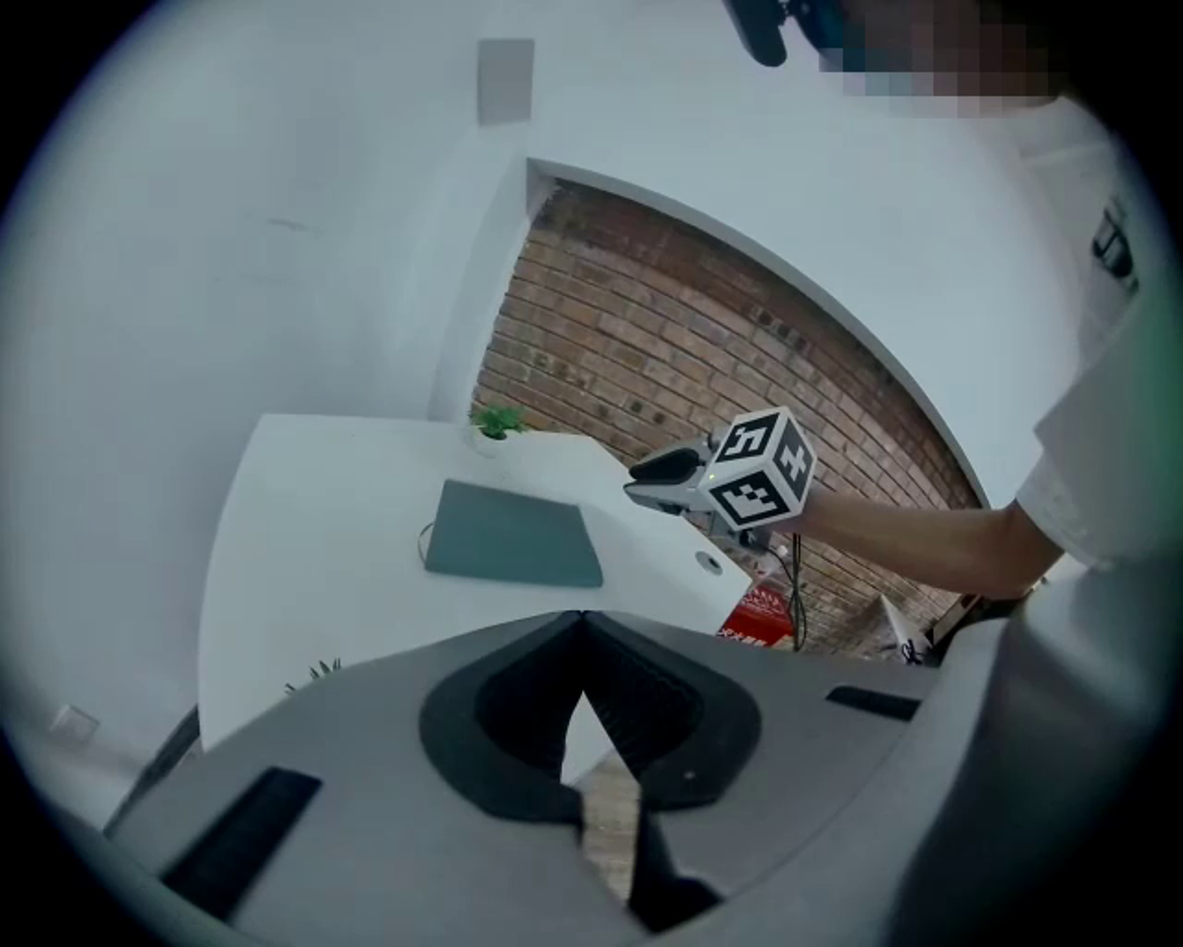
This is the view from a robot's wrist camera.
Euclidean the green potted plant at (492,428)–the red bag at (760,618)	1.03m
